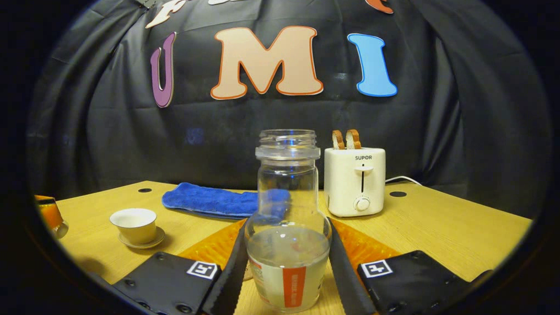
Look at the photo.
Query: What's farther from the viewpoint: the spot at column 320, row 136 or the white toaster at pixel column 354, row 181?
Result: spot at column 320, row 136
